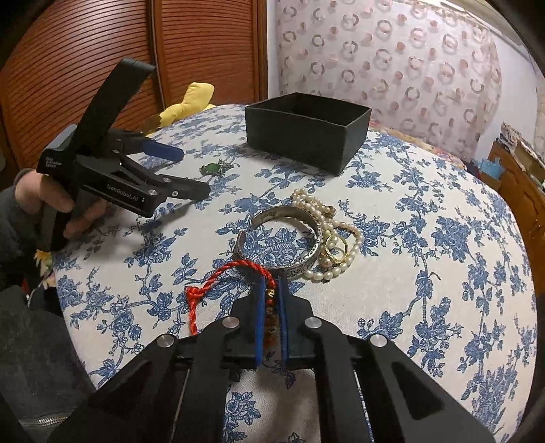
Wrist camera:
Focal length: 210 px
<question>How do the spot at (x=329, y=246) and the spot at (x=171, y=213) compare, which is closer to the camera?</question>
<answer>The spot at (x=329, y=246)</answer>
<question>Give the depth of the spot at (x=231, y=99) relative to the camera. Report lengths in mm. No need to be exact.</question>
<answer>1063 mm</answer>
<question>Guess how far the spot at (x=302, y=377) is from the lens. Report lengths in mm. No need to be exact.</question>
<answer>92 mm</answer>
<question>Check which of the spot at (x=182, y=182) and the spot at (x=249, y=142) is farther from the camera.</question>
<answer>The spot at (x=249, y=142)</answer>
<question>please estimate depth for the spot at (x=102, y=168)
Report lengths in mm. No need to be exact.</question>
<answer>109 mm</answer>
